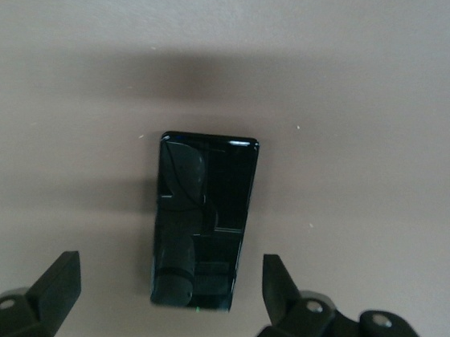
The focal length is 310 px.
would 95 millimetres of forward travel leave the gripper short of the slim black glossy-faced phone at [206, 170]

no

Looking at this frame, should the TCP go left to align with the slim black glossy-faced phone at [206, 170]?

no

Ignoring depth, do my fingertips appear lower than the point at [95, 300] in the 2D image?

no

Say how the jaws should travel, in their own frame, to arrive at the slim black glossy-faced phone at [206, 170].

20 millimetres to the right; 36 millimetres up; 67 millimetres forward

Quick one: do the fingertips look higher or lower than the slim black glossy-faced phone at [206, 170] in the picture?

lower

